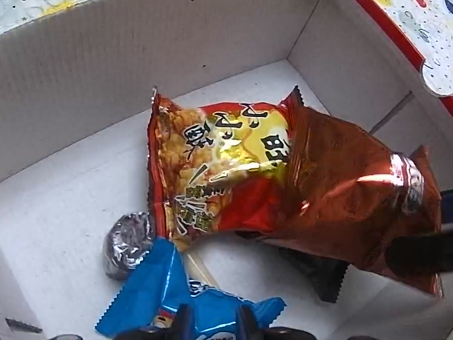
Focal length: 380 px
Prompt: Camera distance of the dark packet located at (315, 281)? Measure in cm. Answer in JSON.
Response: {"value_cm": 23.8}

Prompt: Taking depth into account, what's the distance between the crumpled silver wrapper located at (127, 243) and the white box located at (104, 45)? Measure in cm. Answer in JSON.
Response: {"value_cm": 10.9}

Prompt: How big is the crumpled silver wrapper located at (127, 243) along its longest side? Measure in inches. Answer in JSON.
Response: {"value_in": 1.7}

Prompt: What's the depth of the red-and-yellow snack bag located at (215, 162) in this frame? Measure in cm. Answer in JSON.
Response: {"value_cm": 19.7}

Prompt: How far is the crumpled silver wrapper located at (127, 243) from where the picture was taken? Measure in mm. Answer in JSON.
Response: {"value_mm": 200}

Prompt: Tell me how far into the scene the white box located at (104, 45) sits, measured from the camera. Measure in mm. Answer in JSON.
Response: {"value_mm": 182}

